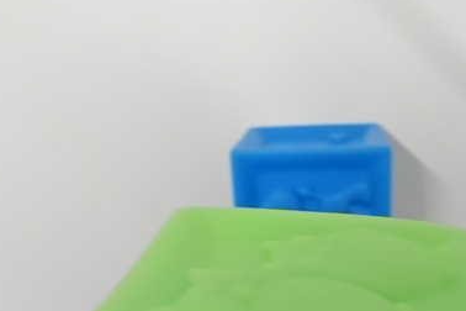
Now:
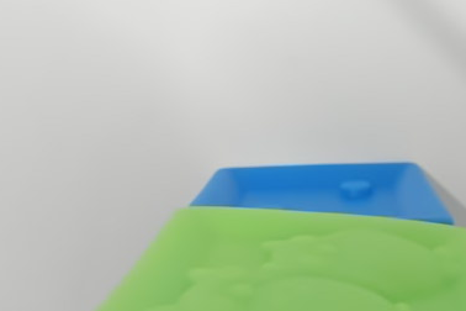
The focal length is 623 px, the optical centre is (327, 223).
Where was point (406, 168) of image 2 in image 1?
[369, 129]
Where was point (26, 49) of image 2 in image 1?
[131, 50]
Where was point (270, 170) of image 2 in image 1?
[284, 127]
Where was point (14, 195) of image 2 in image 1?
[119, 144]
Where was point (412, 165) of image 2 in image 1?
[375, 126]
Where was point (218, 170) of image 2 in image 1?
[251, 127]
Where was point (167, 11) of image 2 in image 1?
[220, 26]
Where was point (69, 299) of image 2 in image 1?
[152, 213]
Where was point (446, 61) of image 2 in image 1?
[396, 57]
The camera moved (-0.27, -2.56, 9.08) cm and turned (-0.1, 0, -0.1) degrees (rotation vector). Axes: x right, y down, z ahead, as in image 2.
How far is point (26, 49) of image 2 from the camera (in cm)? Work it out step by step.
In image 1: (131, 50)
Lens distortion: small
Corrected for the turn = (131, 50) rotated by (0.1, 0, 0.1) degrees = (131, 48)
Parallax in x = 131 − 26 = 105 px
Pixels from centre = 131 − 327 = -196 px
Depth = (focal length × move right − pixels from centre × move ahead) / parallax = (623 × (-0.27) − (-196) × 9.08) / 105 = (-168.21 − (-1779.68)) / 105 = 1611.47 / 105 = 15.3 cm
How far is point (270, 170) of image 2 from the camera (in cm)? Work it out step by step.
In image 1: (284, 127)
Lens distortion: small
Corrected for the turn = (284, 127) rotated by (0.1, 0, 0.1) degrees = (284, 126)
Parallax in y = 126 − 170 = -44 px
Pixels from centre = 126 − 223 = -97 px
Depth = (focal length × move down − pixels from centre × move ahead) / parallax = (623 × (-2.56) − (-97) × 9.08) / (-44) = (-1594.88 − (-880.76)) / (-44) = -714.12 / (-44) = 16.2 cm
